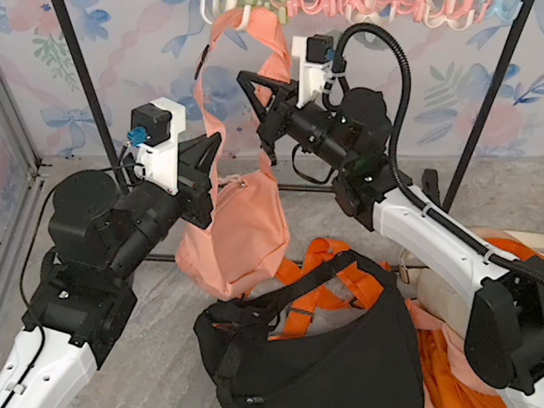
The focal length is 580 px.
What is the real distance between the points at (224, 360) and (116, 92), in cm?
61.4
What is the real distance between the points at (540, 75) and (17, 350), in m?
1.033
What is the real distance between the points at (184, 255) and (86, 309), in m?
0.255
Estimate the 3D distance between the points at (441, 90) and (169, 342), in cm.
70.5
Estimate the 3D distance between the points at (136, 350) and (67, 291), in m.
0.451
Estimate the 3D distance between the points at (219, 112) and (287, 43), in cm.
43.4
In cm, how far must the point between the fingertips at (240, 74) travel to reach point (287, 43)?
9.4
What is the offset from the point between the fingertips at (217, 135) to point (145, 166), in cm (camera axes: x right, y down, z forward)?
-6.1, 4.5, -10.4
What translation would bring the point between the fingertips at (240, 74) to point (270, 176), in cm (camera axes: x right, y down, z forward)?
4.1, 13.6, 10.5
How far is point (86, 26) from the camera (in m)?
1.030
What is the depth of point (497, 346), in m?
0.598
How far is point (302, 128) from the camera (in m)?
0.780
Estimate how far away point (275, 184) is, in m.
0.929
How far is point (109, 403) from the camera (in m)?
0.906
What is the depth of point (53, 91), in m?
1.127
